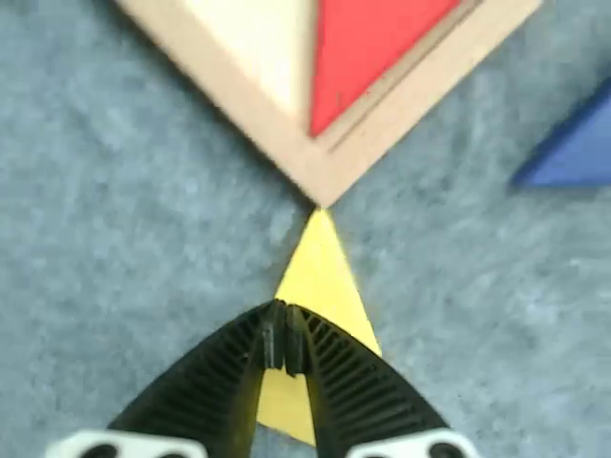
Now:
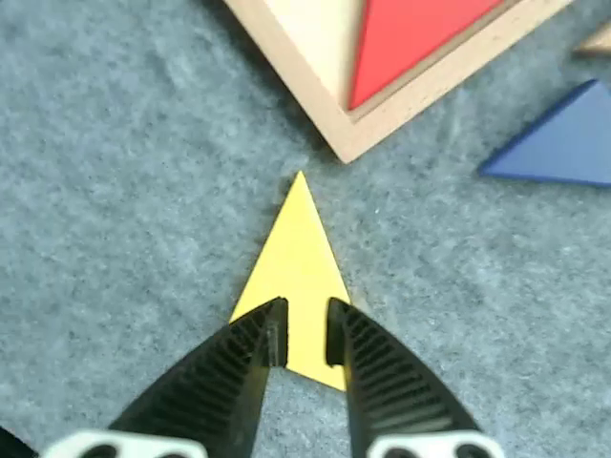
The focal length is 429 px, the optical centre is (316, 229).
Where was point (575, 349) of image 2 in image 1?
out of view
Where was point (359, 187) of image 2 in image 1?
[352, 228]
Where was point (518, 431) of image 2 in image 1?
out of view
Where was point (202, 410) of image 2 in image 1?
on the gripper
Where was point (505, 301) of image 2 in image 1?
[569, 338]
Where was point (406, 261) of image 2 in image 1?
[429, 309]
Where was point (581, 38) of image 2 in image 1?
out of view
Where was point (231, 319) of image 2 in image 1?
hidden
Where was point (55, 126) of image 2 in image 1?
out of view
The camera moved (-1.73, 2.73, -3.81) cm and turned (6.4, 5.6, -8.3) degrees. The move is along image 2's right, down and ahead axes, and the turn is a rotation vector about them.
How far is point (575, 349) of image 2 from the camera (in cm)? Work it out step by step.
Match in image 1: out of view, so can't triangulate
Estimated depth ≈ 16.8 cm
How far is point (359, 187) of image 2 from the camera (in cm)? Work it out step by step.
Match in image 1: (352, 228)
Lens distortion: small
Corrected for the turn = (352, 228) rotated by (-6.4, -5.6, 8.3) degrees = (306, 278)
Parallax in y = 278 − 187 = 91 px
Pixels from centre = 278 − 229 = 49 px
Depth = (focal length × move down − pixels from centre × move ahead) / parallax = (429 × 2.73 − 49 × (-3.81)) / 91 = (1171.17 − (-186.69)) / 91 = 1357.86 / 91 = 14.9 cm
